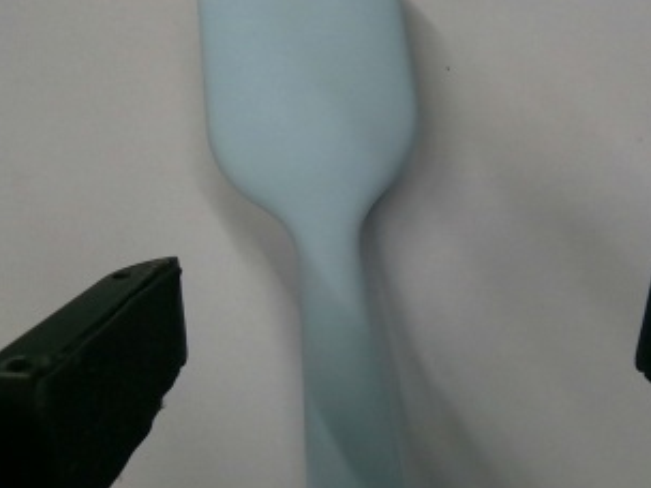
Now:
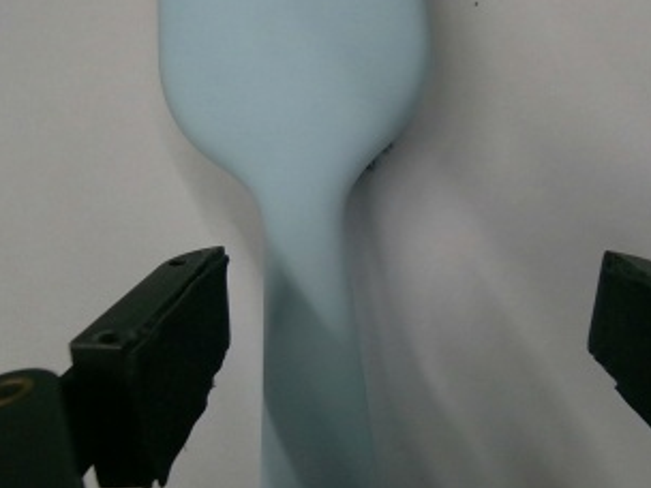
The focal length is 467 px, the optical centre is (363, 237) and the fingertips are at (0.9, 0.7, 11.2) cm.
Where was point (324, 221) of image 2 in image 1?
[344, 243]
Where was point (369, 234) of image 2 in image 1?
[375, 255]
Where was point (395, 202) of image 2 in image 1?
[392, 230]
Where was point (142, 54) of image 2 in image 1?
[175, 115]
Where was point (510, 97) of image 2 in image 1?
[480, 143]
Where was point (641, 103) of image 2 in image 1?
[579, 145]
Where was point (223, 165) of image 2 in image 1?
[263, 207]
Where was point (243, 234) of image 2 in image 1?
[270, 260]
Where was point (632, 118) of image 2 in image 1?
[573, 157]
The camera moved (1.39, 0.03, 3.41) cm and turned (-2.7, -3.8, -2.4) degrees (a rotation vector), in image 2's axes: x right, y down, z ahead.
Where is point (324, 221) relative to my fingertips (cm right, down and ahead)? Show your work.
Same point in image 1: (344, 243)
Lens distortion: small
Without the rotation = (344, 243) rotated by (2.7, 3.8, 2.4) degrees = (375, 221)
Parallax in x = 375 - 324 = 51 px
Pixels from centre = 375 - 363 = 12 px
Depth = (focal length * move right - pixels from centre * move ahead) / parallax = (467 * 1.39 - 12 * 3.41) / 51 = (649.13 - 40.92) / 51 = 608.21 / 51 = 11.9 cm
Right of the camera = (x - centre x) * depth / focal length = (324 - 363) * 11.9 / 467 = -1.0 cm
Down from the camera = (y - centre y) * depth / focal length = (221 - 237) * 11.9 / 467 = -0.4 cm
Offset = (right, down, depth) - fingertips = (-1.0, -0.4, 11.9) - (0.9, 0.7, 11.2) = (-1.9, -1.1, 0.7) cm
If I closed now, would that point be between the fingertips? maybe
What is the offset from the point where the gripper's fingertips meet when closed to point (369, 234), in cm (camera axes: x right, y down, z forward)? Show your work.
Same point in image 1: (375, 255)
Lens distortion: small
Without the rotation = (375, 255) rotated by (2.7, 3.8, 2.4) degrees = (406, 234)
Parallax in x = 406 - 369 = 37 px
Pixels from centre = 406 - 363 = 43 px
Depth = (focal length * move right - pixels from centre * move ahead) / parallax = (467 * 1.39 - 43 * 3.41) / 37 = (649.13 - 146.63) / 37 = 502.5 / 37 = 13.6 cm
Right of the camera = (x - centre x) * depth / focal length = (369 - 363) * 13.6 / 467 = 0.2 cm
Down from the camera = (y - centre y) * depth / focal length = (234 - 237) * 13.6 / 467 = -0.1 cm
Offset = (right, down, depth) - fingertips = (0.2, -0.1, 13.6) - (0.9, 0.7, 11.2) = (-0.7, -0.8, 2.4) cm
If I closed now, would that point be between the fingertips? no
